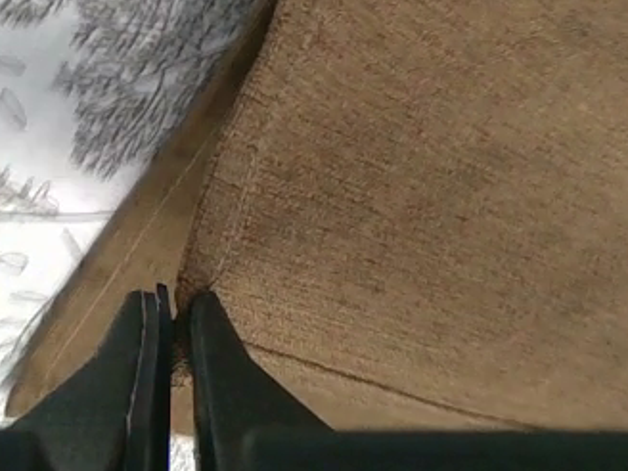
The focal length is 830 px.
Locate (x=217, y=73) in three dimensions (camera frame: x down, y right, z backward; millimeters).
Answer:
(-33, -20, -168)

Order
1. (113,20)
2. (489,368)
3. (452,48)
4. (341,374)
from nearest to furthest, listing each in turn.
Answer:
(113,20)
(452,48)
(341,374)
(489,368)

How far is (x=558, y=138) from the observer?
201 millimetres

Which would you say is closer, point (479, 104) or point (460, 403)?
point (479, 104)

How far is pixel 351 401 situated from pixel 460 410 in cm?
3.7

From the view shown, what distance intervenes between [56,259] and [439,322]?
98mm

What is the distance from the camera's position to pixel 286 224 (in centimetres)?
18.1

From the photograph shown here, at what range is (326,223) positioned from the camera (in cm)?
18.7

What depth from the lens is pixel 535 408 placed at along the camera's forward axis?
0.25 meters

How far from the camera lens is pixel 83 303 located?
19.2cm

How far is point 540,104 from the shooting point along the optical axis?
19.4 cm

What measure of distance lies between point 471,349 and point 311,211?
0.07 meters

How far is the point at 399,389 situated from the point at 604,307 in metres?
0.06

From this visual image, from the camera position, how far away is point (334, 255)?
19.2 centimetres

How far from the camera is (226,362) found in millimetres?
104

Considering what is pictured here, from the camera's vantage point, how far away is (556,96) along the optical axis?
19.5 centimetres

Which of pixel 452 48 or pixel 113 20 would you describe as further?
pixel 452 48

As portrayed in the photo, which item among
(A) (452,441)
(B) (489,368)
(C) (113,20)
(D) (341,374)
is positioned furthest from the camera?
(B) (489,368)

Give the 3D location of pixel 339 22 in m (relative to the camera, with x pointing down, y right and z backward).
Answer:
(-0.043, 0.005, -0.165)

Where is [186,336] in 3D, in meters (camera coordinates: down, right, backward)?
(0.015, -0.019, -0.124)

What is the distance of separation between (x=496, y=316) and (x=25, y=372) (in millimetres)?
122

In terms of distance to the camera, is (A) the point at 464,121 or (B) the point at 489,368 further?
(B) the point at 489,368
